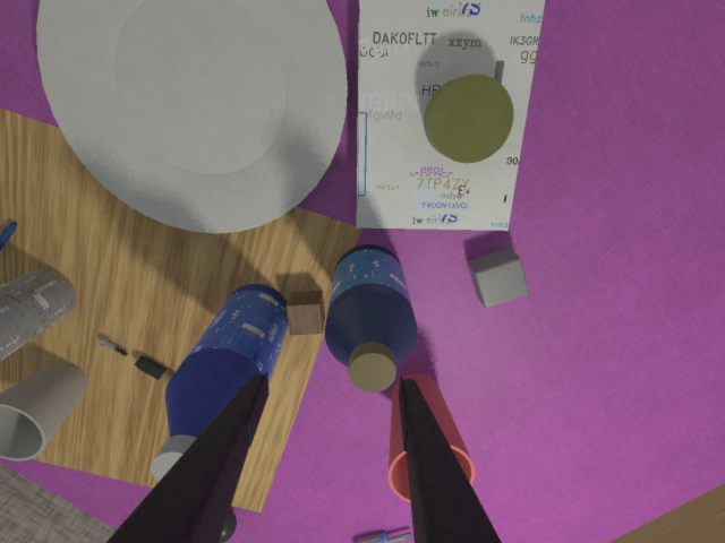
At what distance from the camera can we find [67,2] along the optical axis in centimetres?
29.6

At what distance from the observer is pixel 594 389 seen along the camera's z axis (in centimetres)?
44.7

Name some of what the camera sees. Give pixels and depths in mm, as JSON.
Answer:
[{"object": "bottle", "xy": [370, 317], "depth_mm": 270}, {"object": "cylinder", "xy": [469, 118], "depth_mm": 284}, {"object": "plate", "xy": [197, 102], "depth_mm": 330}, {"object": "block", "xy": [497, 277], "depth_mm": 360}, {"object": "plug", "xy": [153, 369], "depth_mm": 421}, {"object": "cube", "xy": [306, 312], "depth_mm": 374}]

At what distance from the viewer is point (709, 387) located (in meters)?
0.45

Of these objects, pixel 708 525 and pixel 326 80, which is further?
pixel 708 525

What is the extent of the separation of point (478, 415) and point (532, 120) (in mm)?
322

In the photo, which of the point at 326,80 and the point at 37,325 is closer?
the point at 326,80

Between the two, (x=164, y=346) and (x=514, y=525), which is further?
(x=514, y=525)

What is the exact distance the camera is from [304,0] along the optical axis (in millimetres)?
295

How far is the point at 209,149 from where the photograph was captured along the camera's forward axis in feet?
1.13

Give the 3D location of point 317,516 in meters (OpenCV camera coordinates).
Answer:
(-0.059, 0.326, 0.525)

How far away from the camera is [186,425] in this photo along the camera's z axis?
24.5cm

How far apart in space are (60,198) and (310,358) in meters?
0.28

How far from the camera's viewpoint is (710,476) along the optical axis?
497 mm

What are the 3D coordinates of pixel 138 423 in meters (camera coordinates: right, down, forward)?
(-0.263, 0.179, 0.465)

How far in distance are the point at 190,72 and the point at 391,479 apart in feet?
1.26

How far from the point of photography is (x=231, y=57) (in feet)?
1.04

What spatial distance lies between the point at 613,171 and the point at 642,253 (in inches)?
3.62
